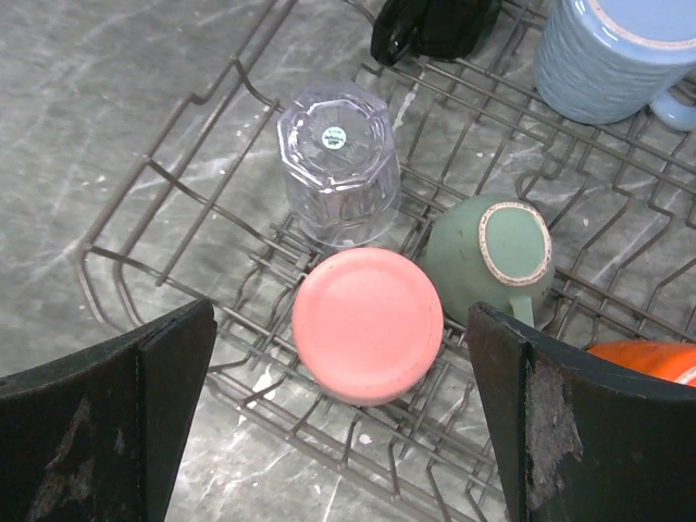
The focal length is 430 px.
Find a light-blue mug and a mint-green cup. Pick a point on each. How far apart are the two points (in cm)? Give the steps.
Light-blue mug: at (610, 59), depth ≈ 24.8 cm
Mint-green cup: at (489, 250), depth ≈ 24.4 cm
Offset across the image ≈ 13.4 cm
Depth offset = 24.8 - 24.4 = 0.4 cm
Total distance = sqrt(offset across the image^2 + depth offset^2) = sqrt(13.4^2 + 0.4^2) = 13.4 cm
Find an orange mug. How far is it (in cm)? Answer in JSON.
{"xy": [670, 361], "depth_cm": 21.2}
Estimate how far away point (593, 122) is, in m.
0.32
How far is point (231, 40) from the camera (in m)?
0.36
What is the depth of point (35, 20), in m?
0.37
